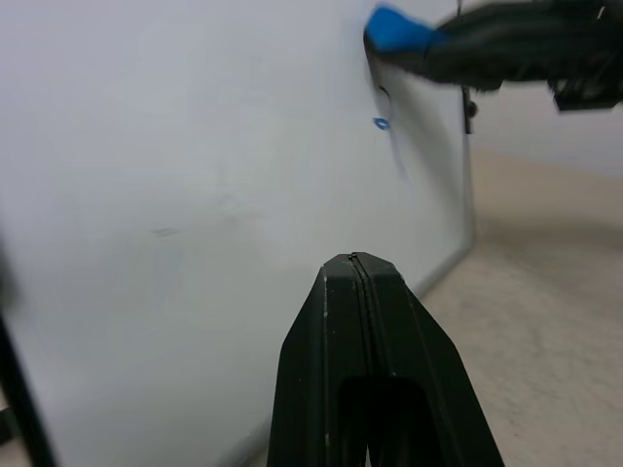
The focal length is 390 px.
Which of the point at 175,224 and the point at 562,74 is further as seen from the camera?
the point at 562,74

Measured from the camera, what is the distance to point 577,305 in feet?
0.889

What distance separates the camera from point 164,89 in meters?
0.119

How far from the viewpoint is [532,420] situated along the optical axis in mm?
191

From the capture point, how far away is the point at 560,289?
28.9 centimetres

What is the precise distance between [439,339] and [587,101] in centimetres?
18.5

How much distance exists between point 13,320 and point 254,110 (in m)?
0.100

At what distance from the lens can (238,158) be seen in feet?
0.461

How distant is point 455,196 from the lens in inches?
11.55

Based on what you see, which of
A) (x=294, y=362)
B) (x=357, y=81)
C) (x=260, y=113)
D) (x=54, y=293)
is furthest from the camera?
(x=357, y=81)

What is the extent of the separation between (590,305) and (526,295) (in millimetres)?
42

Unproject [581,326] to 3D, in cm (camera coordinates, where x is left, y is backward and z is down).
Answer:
(-17.9, -25.1, 6.1)

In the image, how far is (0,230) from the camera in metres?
0.093

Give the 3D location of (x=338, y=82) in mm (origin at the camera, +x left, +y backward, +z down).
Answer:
(-13, -180, -72)

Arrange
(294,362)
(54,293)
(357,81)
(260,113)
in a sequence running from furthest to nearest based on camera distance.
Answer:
(357,81) > (260,113) > (54,293) > (294,362)

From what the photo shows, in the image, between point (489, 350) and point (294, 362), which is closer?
point (294, 362)

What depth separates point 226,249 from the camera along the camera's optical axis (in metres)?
0.142

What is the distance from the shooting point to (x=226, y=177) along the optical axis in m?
0.137

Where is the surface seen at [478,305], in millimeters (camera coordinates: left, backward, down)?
(-119, -272, 50)

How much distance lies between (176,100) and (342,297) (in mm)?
89

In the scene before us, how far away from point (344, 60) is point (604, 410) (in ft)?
0.726

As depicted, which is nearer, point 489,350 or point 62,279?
point 62,279
